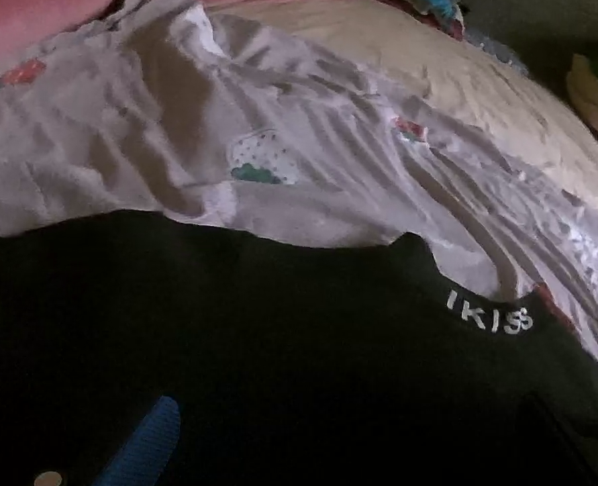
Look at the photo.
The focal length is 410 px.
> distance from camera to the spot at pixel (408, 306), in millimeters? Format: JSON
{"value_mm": 252}
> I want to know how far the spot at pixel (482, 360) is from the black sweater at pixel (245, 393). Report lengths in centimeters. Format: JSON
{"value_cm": 16.1}
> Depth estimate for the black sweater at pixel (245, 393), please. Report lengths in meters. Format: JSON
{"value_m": 0.176}
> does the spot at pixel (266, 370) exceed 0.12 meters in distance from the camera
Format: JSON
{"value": true}
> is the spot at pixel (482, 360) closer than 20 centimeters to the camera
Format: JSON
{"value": false}
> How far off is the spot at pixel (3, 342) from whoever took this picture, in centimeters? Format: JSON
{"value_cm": 15.7}
